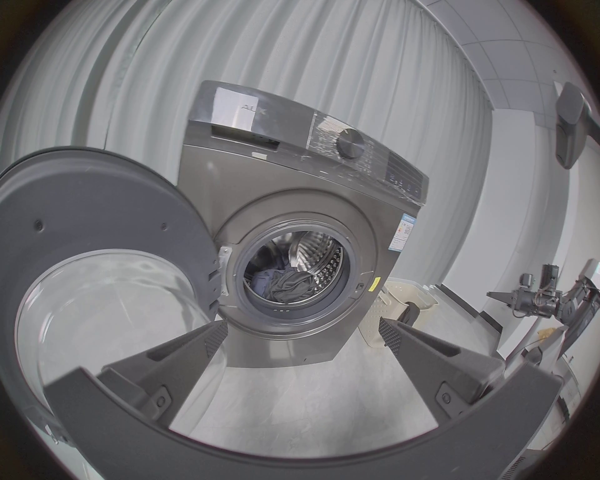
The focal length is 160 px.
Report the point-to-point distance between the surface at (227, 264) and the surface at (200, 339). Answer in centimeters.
29.3cm
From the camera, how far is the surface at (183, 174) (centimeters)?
24.1cm
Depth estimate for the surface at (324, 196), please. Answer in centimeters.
33.1cm
